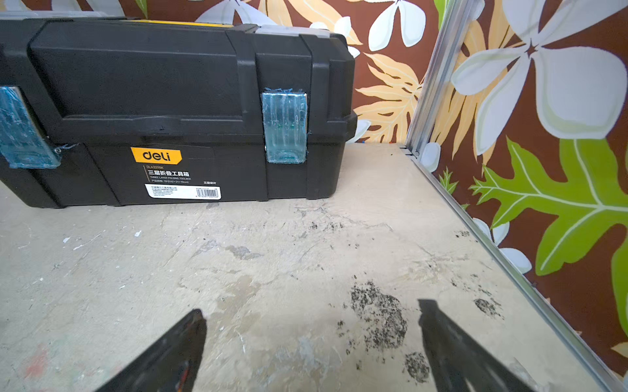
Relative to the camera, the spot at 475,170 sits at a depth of 38 centimetres.
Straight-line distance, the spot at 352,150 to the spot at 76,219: 42 centimetres.
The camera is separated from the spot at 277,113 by 23 centimetres.
